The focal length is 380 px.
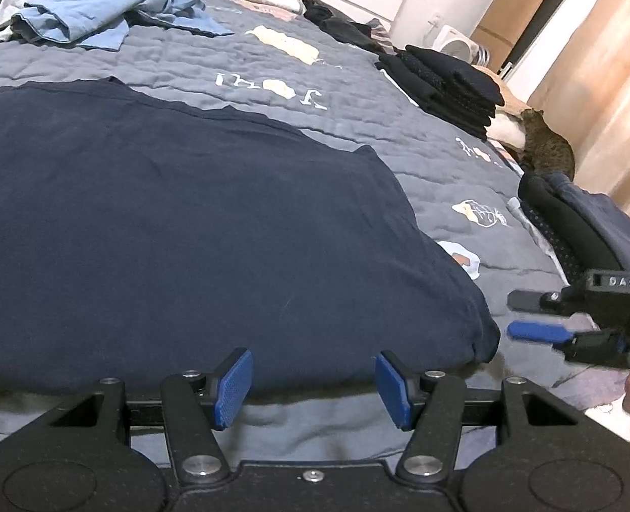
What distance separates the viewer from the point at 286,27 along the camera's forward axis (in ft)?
3.319

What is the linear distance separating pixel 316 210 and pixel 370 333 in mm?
127

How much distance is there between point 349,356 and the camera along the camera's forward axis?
0.235 m

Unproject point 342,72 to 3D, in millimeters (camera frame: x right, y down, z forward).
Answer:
(66, -440, 832)

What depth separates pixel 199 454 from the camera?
61 mm

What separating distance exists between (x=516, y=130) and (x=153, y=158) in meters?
1.652

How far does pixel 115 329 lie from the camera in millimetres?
180

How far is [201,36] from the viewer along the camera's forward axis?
631mm

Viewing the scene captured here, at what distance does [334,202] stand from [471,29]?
2198 mm

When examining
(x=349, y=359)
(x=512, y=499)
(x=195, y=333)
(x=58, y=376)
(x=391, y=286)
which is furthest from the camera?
(x=391, y=286)

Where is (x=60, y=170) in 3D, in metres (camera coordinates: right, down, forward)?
(-0.198, -0.068, 0.241)

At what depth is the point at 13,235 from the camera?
184mm

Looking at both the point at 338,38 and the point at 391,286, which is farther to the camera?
the point at 338,38

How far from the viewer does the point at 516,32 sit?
1.564m

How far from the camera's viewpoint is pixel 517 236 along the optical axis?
54.5cm

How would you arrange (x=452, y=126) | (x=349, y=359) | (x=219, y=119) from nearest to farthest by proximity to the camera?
(x=349, y=359), (x=219, y=119), (x=452, y=126)

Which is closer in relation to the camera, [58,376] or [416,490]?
[416,490]

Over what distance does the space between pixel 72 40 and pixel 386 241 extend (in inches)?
19.97

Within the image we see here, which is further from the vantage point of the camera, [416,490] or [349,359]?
[349,359]

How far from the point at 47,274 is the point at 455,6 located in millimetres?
2329

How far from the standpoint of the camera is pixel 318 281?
27.5cm

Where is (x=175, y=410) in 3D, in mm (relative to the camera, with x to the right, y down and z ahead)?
(-32, 35, 77)

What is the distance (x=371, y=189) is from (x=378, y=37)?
1.566 metres
